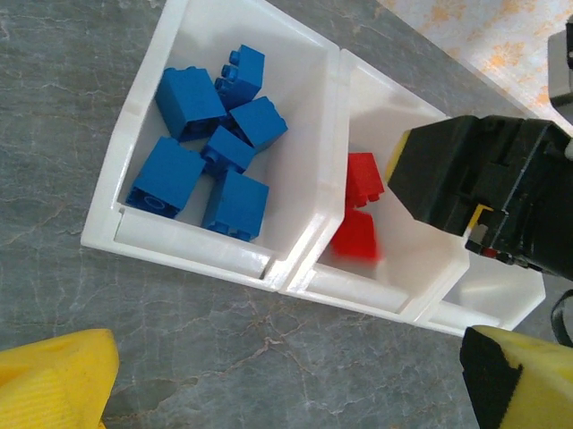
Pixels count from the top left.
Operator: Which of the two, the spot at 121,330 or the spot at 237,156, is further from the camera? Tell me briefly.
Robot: The spot at 237,156 is the more distant one.
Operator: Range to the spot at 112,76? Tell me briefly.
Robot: The camera is 249 millimetres from the spot at 112,76.
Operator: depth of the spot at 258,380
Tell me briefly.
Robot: About 236 millimetres.
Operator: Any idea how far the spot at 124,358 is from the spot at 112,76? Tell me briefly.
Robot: Straight line: 190 millimetres.
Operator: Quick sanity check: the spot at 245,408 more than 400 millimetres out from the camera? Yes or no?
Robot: no
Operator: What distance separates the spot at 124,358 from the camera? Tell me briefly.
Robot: It's roughly 201 millimetres from the lens.
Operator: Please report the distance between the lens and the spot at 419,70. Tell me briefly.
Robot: It's roughly 481 millimetres from the lens.
